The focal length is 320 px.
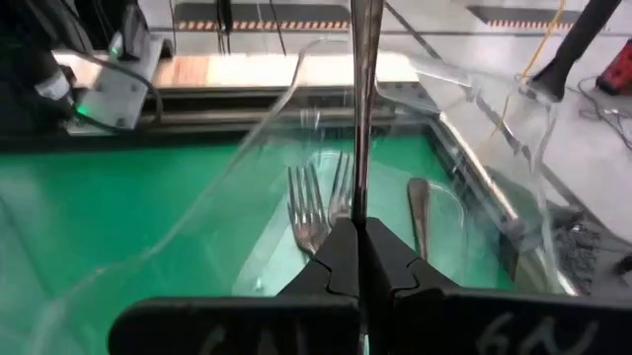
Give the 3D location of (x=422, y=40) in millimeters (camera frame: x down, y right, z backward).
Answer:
(-1154, 867, -2668)

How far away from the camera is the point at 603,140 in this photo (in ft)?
6.551

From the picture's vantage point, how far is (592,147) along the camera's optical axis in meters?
1.933

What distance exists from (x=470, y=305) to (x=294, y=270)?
199 mm

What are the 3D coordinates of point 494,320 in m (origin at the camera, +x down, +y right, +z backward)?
(0.015, 0.019, -0.034)

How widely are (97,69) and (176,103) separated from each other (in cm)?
8.7

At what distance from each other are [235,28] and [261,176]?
243.4 cm

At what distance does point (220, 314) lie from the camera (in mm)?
34

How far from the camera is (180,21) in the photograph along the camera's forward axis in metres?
2.283

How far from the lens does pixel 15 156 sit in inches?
10.41

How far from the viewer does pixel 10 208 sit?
0.755 feet

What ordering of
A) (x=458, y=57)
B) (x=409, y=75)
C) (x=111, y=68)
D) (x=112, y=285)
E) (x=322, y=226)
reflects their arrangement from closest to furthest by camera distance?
(x=112, y=285), (x=322, y=226), (x=111, y=68), (x=409, y=75), (x=458, y=57)

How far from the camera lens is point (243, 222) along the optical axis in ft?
0.820

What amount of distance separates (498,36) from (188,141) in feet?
11.317

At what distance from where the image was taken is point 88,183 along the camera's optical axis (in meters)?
0.255

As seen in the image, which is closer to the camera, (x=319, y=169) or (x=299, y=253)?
(x=299, y=253)

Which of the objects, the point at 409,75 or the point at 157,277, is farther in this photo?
the point at 409,75
